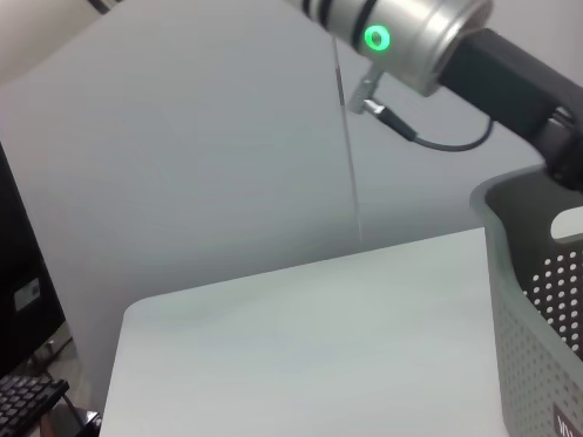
how far is it point (13, 87) to point (465, 259)
Give it in mm. Answer in a sentence. My estimate is 553 mm.
the depth at point (177, 20), in mm? Tell me briefly. About 807 mm.
Please tell me the depth of point (13, 87) as seen from the camera. Give it in mm. Answer in a sentence. It's roughly 830 mm from the lens.
Point (465, 259) or point (173, 395), which one's closer? Answer in a sentence. Point (173, 395) is nearer the lens.
I'm trying to figure out if point (205, 181) or point (564, 195) is closer to the camera. Which? Tell me briefly. point (564, 195)
depth of point (534, 34)
Give it in mm. Answer in a sentence. That's 828 mm.
What is the Euclidean distance between point (205, 181) and point (564, 195), in mm? Tell me briefly. Roughly 474 mm in a straight line.
